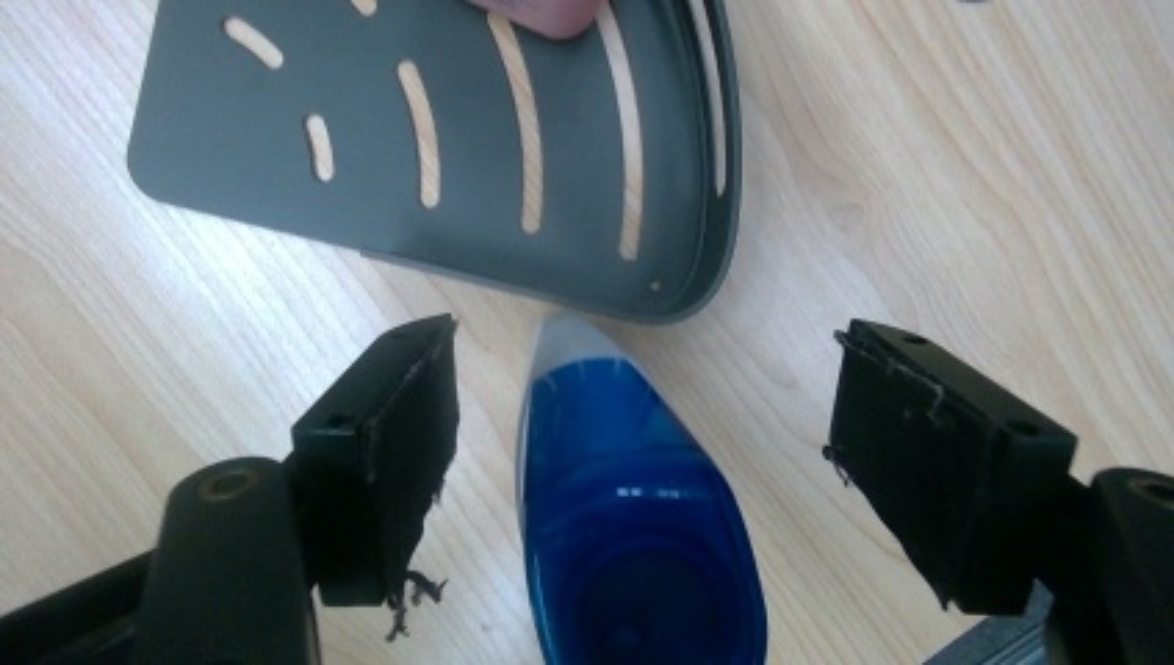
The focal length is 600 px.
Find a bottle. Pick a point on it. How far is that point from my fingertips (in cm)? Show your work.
Where the fingertips would meet: pixel (633, 366), depth ≈ 11.2 cm
Bottle: pixel (640, 572), depth ≈ 8.1 cm
Ahead = object depth - fingertip depth = 8.1 - 11.2 = -3.1 cm
Right of the fingertips ≈ -0.1 cm
Down from the fingertips ≈ 2.6 cm
Straight-line distance = sqrt(ahead^2 + right^2 + down^2) = sqrt((-3.1)^2 + (-0.1)^2 + 2.6^2) = 4.0 cm
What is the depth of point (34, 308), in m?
0.227
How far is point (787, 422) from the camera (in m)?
0.255
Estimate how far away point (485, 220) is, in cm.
23.8
